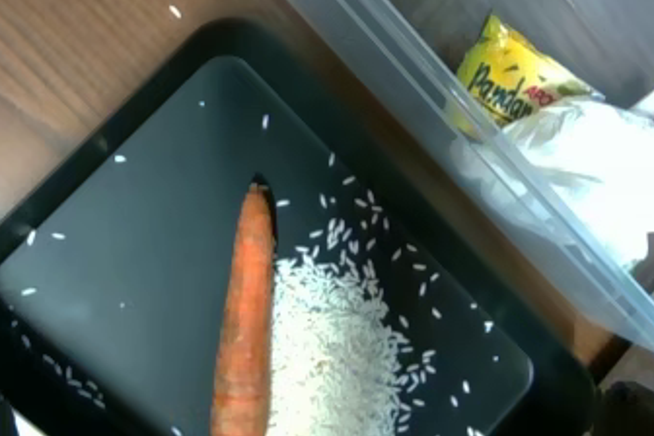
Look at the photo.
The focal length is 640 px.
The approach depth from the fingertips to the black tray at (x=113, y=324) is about 172 mm.
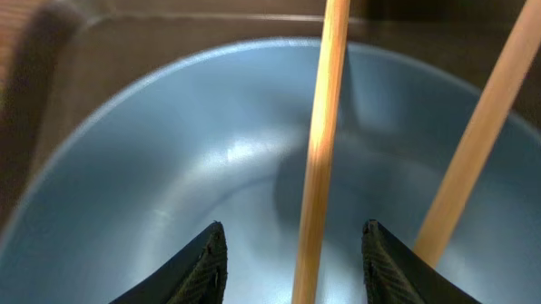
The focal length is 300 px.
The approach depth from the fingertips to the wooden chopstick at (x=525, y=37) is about 11 mm.
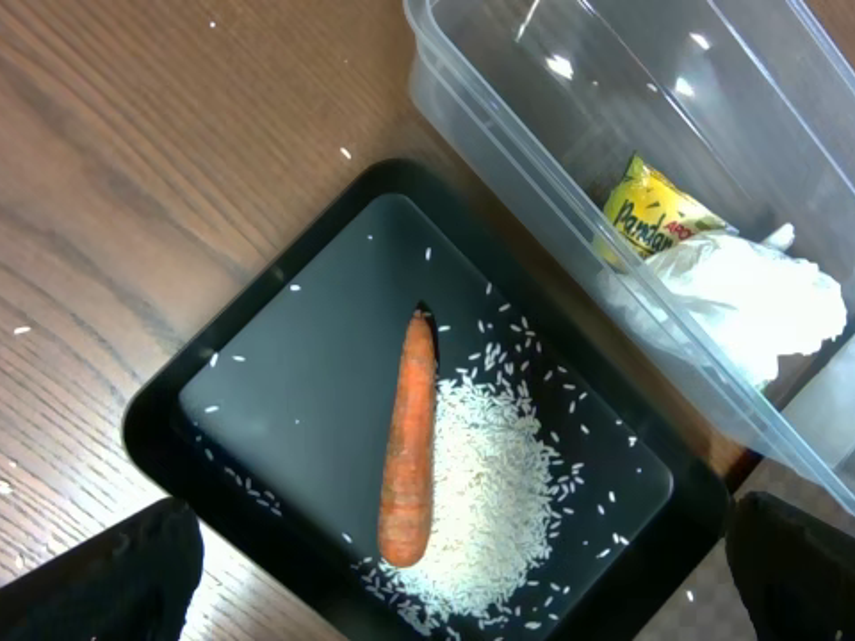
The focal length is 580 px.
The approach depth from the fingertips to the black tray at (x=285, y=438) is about 171 mm.
